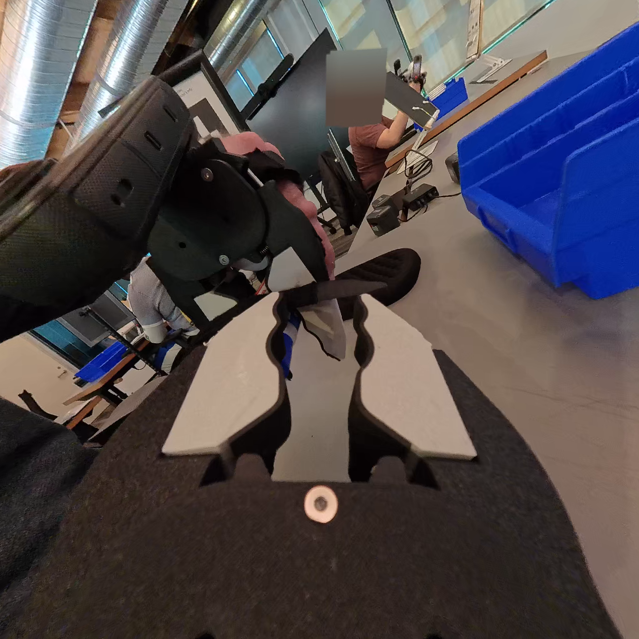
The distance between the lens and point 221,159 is 125 millimeters.
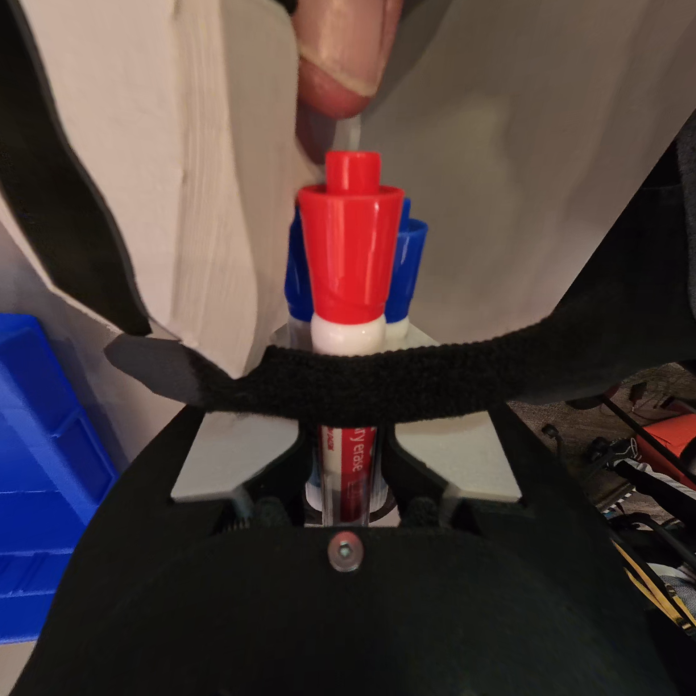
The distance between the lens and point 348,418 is 72 millimeters.
